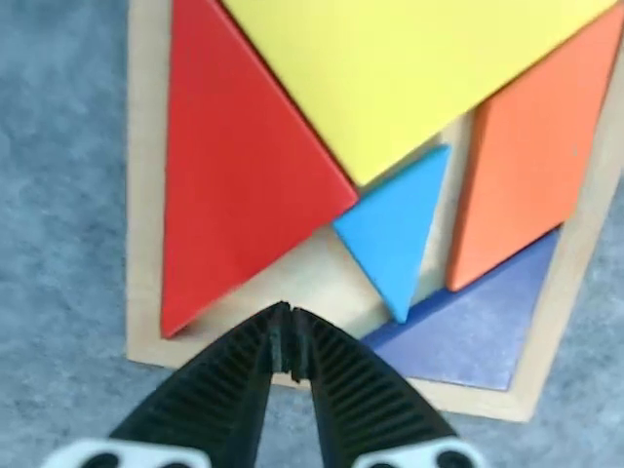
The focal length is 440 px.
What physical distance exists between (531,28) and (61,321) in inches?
5.90

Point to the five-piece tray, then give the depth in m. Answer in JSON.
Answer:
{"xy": [147, 146], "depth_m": 0.109}

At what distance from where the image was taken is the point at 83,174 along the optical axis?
0.396 ft

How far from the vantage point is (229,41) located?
0.331ft

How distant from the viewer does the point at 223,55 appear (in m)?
0.10

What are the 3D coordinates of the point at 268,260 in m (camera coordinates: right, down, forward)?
(-0.015, 0.007, 0.117)

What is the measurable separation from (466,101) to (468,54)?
0.034 ft

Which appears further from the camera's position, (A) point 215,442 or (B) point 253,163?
(B) point 253,163

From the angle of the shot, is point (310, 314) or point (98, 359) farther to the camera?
point (98, 359)

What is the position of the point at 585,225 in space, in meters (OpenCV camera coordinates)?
(0.067, -0.002, 0.113)

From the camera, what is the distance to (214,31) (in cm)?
10.0

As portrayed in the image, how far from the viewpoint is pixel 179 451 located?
75 millimetres

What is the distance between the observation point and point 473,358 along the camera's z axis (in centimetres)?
12.4

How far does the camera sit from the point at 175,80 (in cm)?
10.3

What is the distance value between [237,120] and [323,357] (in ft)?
0.20

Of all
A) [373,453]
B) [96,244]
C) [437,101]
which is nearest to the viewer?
[373,453]

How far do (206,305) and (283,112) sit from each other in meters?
0.06

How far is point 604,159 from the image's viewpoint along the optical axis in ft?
0.35
